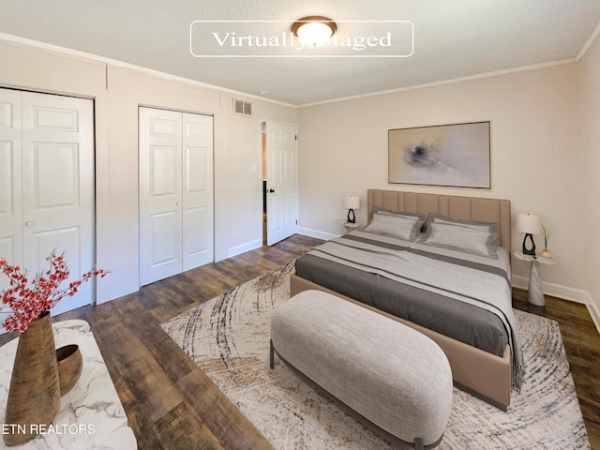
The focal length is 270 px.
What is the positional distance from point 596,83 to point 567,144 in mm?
690

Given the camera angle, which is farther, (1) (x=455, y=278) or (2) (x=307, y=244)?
(2) (x=307, y=244)

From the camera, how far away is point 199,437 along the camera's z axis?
151 centimetres

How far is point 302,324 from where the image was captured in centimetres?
178

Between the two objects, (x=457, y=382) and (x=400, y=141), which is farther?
(x=400, y=141)

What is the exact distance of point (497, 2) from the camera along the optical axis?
1889 mm

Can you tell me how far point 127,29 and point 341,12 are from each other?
175cm

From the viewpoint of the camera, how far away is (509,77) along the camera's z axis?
316 centimetres

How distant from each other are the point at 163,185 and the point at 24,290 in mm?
2711

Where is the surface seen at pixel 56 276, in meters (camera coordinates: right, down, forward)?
(-0.95, 0.20, 1.07)

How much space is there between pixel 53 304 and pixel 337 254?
224 cm

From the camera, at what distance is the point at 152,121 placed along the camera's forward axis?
3.29 meters

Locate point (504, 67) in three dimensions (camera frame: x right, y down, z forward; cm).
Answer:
(231, -178, 308)

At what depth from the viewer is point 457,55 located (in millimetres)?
2775

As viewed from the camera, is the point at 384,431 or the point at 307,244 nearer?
the point at 384,431

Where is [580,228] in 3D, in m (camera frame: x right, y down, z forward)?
(2.98, 0.03, 2.91)

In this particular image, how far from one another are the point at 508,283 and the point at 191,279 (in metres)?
3.43

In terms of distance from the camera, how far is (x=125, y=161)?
3027 mm

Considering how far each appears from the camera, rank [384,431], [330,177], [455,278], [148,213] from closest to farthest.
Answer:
1. [384,431]
2. [455,278]
3. [148,213]
4. [330,177]

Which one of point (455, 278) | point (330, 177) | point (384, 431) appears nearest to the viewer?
point (384, 431)

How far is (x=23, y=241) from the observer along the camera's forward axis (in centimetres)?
251

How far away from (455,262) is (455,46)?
204cm

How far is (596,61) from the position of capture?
2.35m
